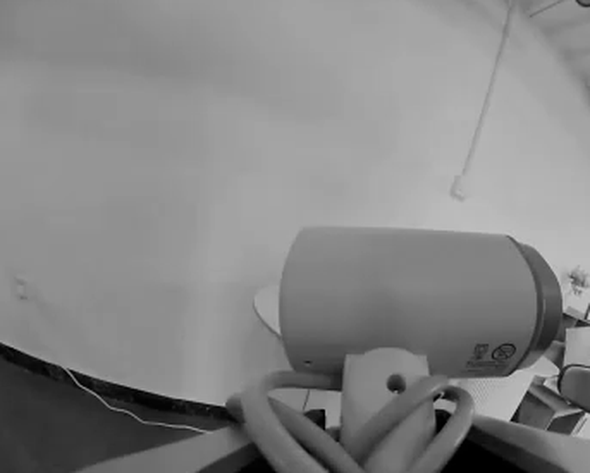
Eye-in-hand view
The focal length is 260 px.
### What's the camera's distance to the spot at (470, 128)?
It's about 98.4 cm away.

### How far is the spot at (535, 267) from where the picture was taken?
Somewhere near 8.5 cm.

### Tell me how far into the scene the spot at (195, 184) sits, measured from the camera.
Around 94.3 cm.

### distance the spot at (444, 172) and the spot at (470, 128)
Around 26.6 cm.

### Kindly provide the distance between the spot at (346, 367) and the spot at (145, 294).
106.3 cm or so.

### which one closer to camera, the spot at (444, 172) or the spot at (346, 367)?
That would be the spot at (346, 367).

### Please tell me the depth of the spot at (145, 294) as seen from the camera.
Approximately 96.9 cm.

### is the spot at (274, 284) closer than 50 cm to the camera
no

